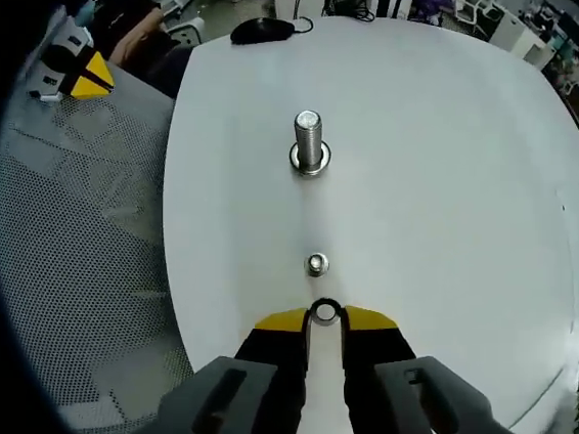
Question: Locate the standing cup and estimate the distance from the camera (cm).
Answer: No standing cup in view, so I can't say.

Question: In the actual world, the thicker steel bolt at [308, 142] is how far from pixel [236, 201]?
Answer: Somewhere around 8.8 cm.

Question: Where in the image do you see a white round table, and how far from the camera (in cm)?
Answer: [457, 173], 17.9 cm

